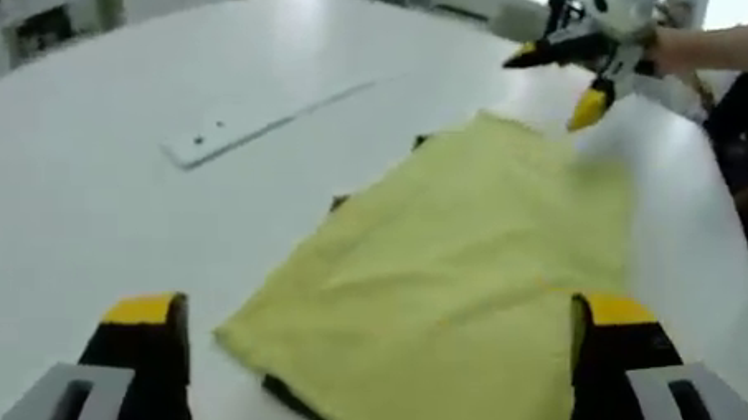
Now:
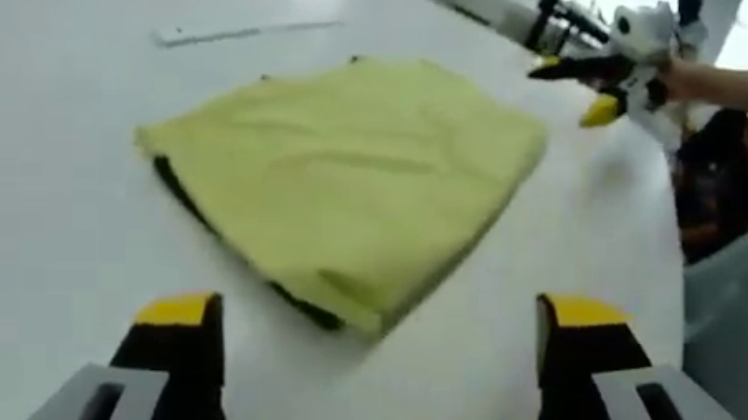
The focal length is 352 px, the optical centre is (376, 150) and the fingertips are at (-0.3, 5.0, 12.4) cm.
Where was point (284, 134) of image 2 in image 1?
[395, 291]
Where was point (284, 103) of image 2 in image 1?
[377, 241]
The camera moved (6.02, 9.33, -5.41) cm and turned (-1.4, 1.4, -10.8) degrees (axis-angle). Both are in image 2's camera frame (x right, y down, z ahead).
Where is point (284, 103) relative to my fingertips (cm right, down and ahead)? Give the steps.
Same point in image 1: (377, 241)
Lens distortion: small
Corrected for the turn = (377, 241) rotated by (1.4, -1.4, 10.8) degrees = (352, 230)
Parallax in y = 230 - 103 = 127 px
Pixels from centre = 230 - 150 = 80 px
Depth = (focal length × move down - pixels from centre × move ahead) / parallax = (352 × 9.33 - 80 × (-5.41)) / 127 = (3284.16 - (-432.8)) / 127 = 3716.96 / 127 = 29.3 cm
Right of the camera ≈ -7.9 cm
Down from the camera ≈ -4.1 cm
Offset = (right, down, depth) - fingertips = (-7.9, -4.1, 29.3) - (-0.3, 5.0, 12.4) = (-7.6, -9.1, 16.9) cm
Would closing now pinch that exact spot? no
